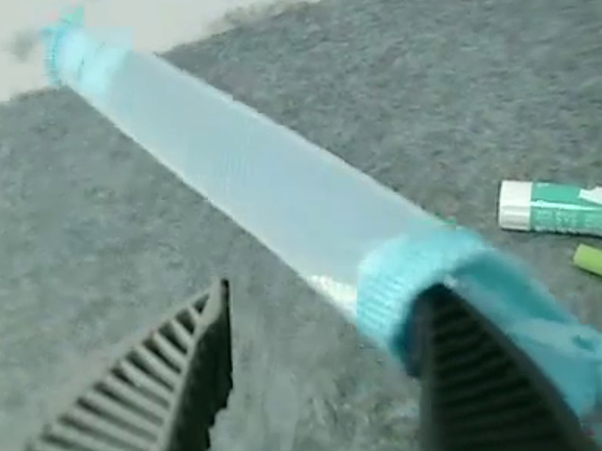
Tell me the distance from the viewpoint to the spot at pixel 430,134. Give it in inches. 12.1 inches
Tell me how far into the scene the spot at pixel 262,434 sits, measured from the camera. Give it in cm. 23.7 centimeters
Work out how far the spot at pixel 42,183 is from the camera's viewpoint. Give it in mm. 356 millimeters
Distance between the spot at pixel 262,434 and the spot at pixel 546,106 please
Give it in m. 0.181 meters
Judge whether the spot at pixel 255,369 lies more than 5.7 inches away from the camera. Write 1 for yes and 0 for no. 1
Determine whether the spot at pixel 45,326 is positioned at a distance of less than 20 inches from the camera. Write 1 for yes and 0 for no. 1
